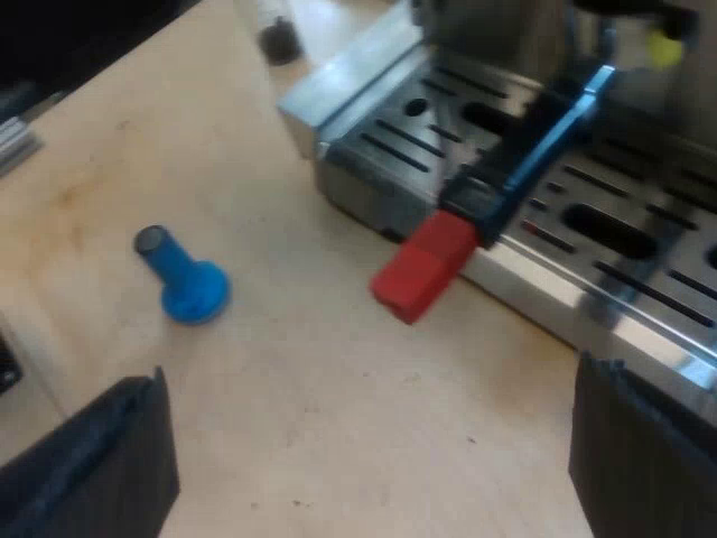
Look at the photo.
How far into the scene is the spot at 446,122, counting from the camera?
About 453 millimetres
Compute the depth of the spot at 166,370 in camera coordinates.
About 465 millimetres
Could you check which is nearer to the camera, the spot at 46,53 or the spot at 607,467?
The spot at 607,467
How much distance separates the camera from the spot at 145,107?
About 659 millimetres
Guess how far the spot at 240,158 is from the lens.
About 578 millimetres
